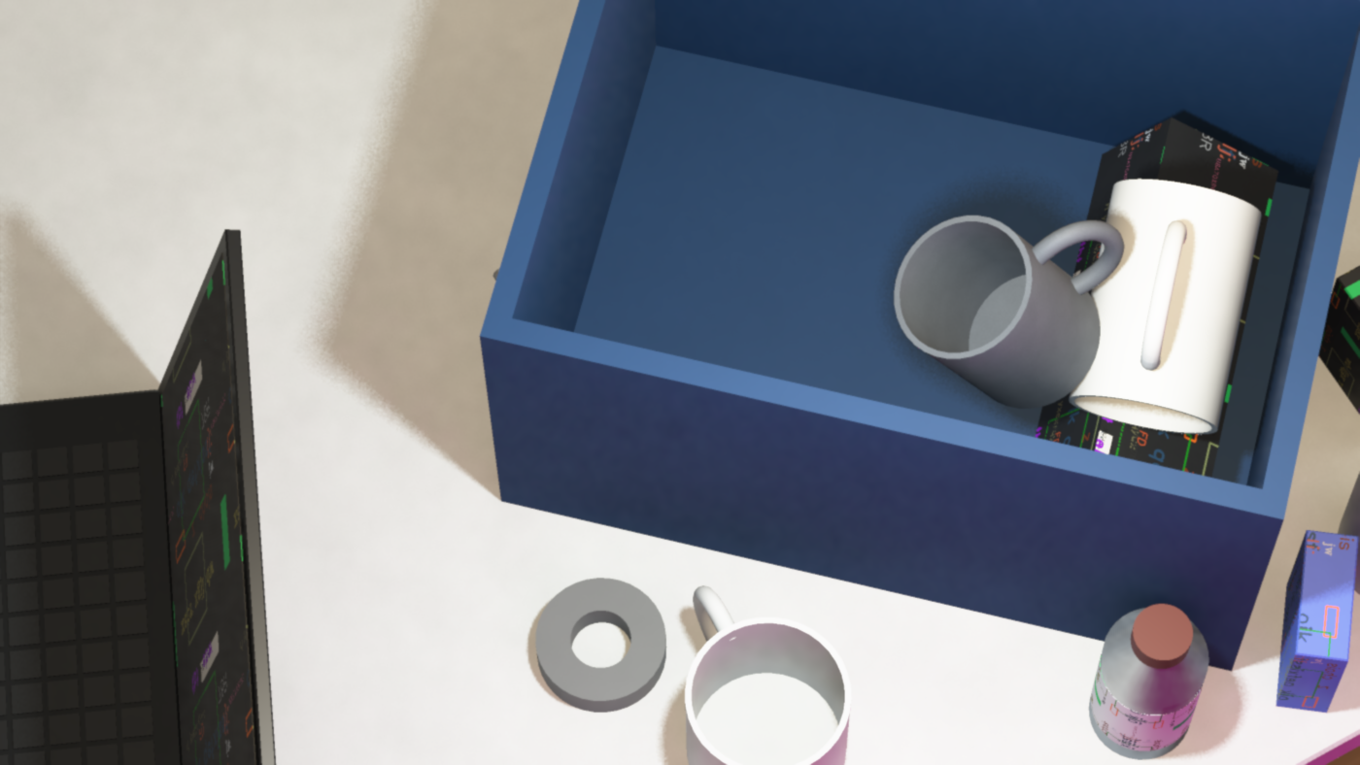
**Question:** What distance is there between the bottle at (1148,681) and the mug at (764,692), in m?
**Answer:** 0.22

**Question:** What's the camera's distance to the spot at (1249,353), in m?
**Answer:** 2.26

**Question:** The spot at (19,312) is how far from the box at (1317,621), in m?
**Answer:** 0.73

**Question:** the depth at the box at (1317,621), in m?
**Answer:** 2.11

**Question:** What's the depth to the bottle at (1148,681), in m?
**Answer:** 2.08

**Question:** What's the range from the camera to the mug at (764,692), in m?
**Answer:** 2.18

